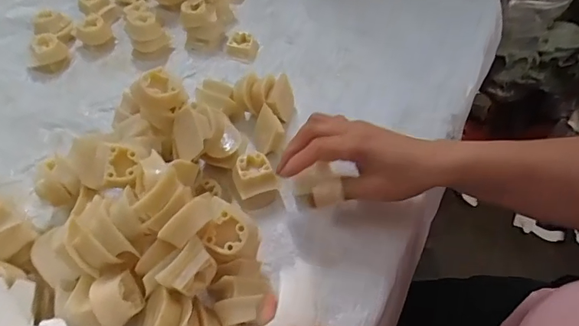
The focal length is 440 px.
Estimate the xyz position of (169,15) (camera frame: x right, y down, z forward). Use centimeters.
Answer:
(-16.7, -20.5, 60.5)

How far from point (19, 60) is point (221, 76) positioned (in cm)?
25.5

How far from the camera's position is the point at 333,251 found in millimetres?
388

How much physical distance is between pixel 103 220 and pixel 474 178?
0.287m

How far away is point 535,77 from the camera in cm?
122.2

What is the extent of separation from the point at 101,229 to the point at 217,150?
0.435 feet

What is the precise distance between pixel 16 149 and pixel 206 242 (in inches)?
11.00

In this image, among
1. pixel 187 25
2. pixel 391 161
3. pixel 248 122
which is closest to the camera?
pixel 391 161

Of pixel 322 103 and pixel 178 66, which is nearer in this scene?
pixel 322 103

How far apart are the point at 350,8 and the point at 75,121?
37.8 cm

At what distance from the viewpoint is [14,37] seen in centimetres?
55.9

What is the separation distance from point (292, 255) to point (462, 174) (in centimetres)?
15.7

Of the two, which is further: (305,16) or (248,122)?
(305,16)

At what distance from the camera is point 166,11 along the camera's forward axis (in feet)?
2.003

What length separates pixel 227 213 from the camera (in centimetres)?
32.6

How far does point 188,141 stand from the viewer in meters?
0.390

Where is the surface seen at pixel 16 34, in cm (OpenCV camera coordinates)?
(-35.2, -16.6, 56.2)

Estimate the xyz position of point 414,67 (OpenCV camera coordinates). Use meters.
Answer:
(0.154, -0.117, 0.534)

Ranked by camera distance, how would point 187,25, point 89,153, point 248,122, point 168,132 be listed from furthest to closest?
point 187,25, point 248,122, point 168,132, point 89,153

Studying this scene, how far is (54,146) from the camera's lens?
18.15 inches

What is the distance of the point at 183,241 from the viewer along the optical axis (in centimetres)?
30.9

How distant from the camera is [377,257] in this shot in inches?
15.19
